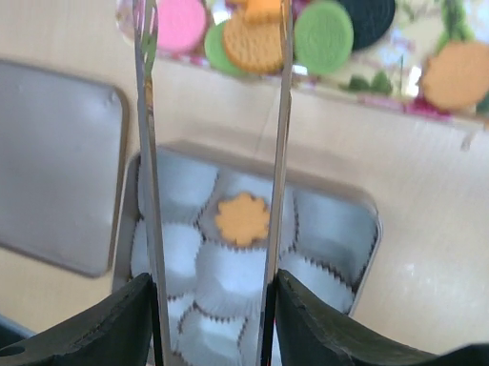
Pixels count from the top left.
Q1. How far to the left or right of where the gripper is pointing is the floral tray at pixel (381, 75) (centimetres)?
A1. right: 11.3 centimetres

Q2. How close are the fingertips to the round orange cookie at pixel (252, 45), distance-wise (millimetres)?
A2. 178 millimetres

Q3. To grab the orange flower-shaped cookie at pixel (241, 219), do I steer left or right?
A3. right

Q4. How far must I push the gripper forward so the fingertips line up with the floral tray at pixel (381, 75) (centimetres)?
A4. 16.7 centimetres

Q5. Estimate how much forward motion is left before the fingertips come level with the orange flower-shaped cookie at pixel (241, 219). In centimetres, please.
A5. 11.7 centimetres

